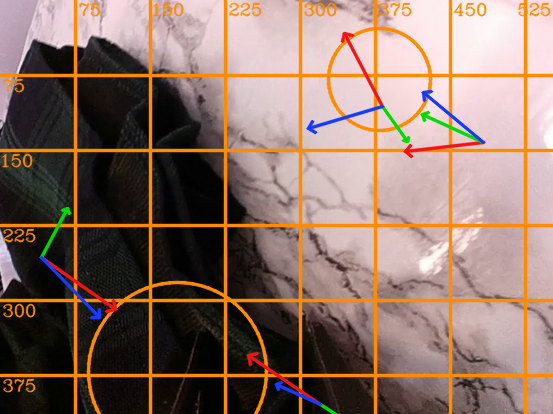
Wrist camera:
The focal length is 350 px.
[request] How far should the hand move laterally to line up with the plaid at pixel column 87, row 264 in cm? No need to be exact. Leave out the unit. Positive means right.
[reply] -6
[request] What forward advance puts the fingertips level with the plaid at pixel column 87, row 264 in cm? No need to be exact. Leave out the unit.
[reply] 2
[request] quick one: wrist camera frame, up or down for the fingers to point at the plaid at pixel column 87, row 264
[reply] up
